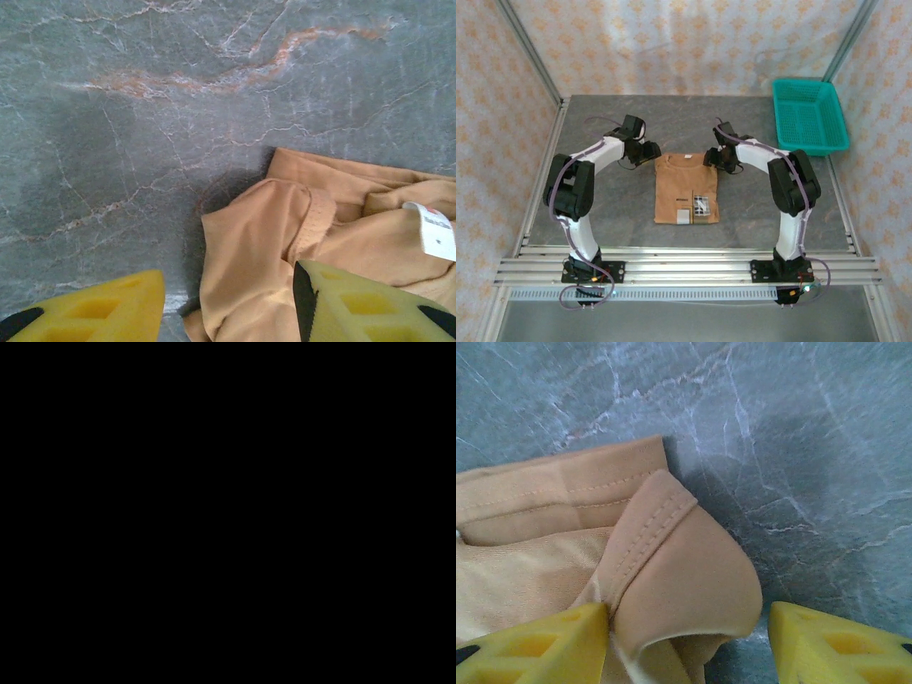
Query: Does the surface at [135, 323] or the surface at [223, 264] sit farther from the camera?
Result: The surface at [223, 264].
Query: Is the surface at [70, 25] less than 5 cm from the camera?
Result: No.
Query: How far away from the viewer does the loose tag at [436, 229] sit, in centimetres? Round it.
Result: About 16 cm.
Query: Guess how far the surface at [285, 251] is from the lens. Use centimetres. Round it.
Result: About 13 cm.
Query: Tell me the distance from the viewpoint to the surface at [343, 135]. Use centimetres. Round it.
Result: About 16 cm.
Query: Quick one: depth of the surface at [120, 122], in centimetres? Round it.
Result: About 11 cm.
